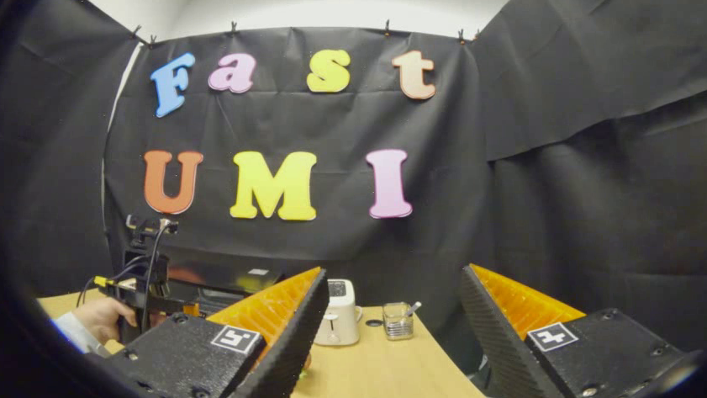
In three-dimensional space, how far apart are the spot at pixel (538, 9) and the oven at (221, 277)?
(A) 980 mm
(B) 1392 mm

B

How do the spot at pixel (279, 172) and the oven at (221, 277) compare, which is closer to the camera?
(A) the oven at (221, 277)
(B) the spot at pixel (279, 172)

A

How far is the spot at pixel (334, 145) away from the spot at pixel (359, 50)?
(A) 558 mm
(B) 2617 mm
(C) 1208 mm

A

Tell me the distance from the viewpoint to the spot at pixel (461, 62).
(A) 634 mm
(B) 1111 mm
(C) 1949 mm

B

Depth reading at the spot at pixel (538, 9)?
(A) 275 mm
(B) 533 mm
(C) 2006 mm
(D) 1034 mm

B

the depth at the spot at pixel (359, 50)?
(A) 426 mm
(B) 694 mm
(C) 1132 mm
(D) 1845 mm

C

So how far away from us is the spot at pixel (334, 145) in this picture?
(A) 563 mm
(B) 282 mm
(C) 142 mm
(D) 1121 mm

D

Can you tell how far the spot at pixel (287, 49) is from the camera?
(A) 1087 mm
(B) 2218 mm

A

